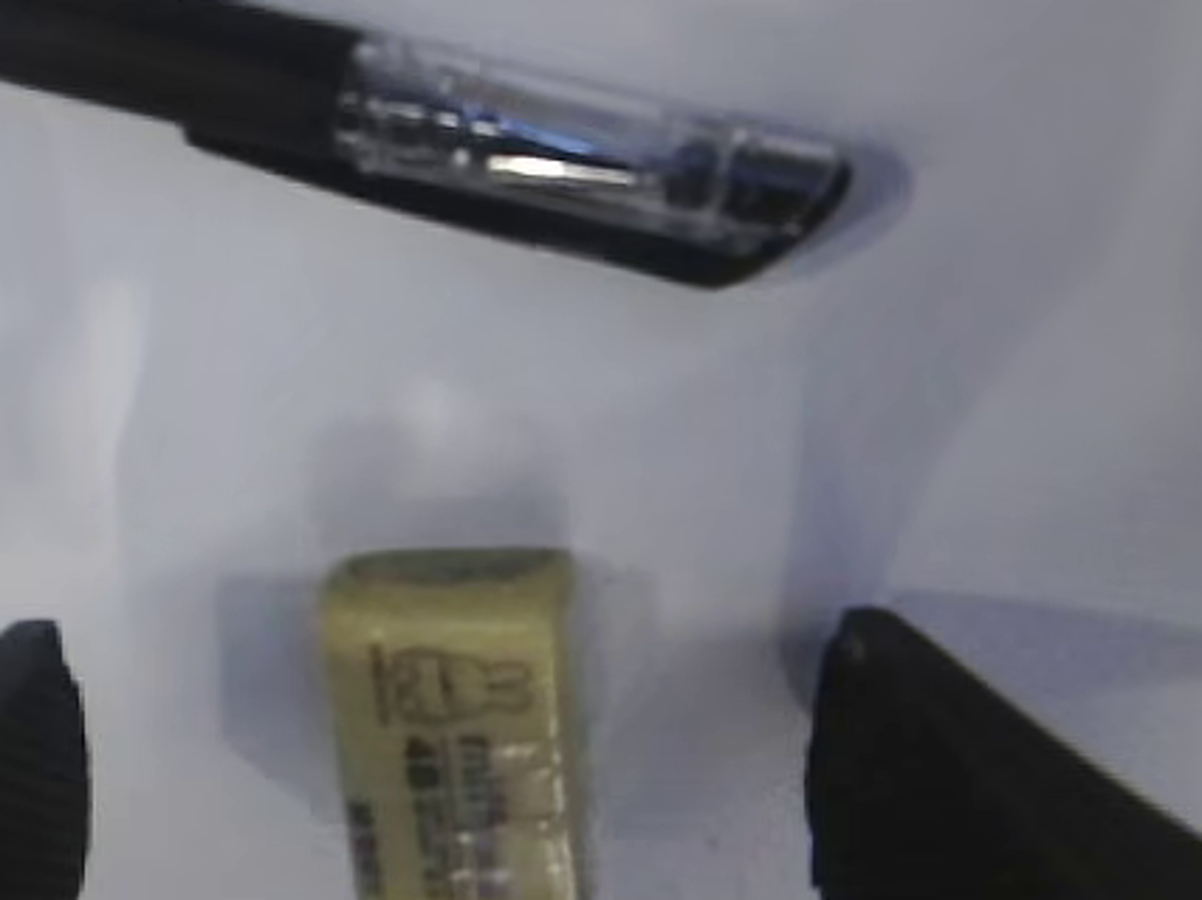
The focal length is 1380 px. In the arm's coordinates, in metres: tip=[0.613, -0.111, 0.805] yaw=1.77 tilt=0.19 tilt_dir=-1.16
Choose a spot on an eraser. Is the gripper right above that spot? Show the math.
Eraser: at (461, 726)
Going straight down, the gripper lands at: (437, 653)
Offset right in the image ≈ 0.002 m
Offset up in the image ≈ -0.005 m
Image right, in the arm's axes = (cos(yaw), sin(yaw)) = (cos(1.77), sin(1.77)) = (-0.198, 0.980)
Image up, in the arm's axes = (-sin(yaw), cos(yaw)) = (-0.980, -0.198)
Move = offset right · image right + offset up · image up = 0.002 · (-0.198, 0.980) + (-0.005) · (-0.980, -0.198) = (0.005, 0.003) m
Goal = tip + move = (0.613, -0.111) + (0.005, 0.003) = (0.618, -0.108) m
Length of the move = √(0.005² + 0.003²) = 0.006 m
Lined up (within 0.02 m)? 0.006 < 0.02, so yes
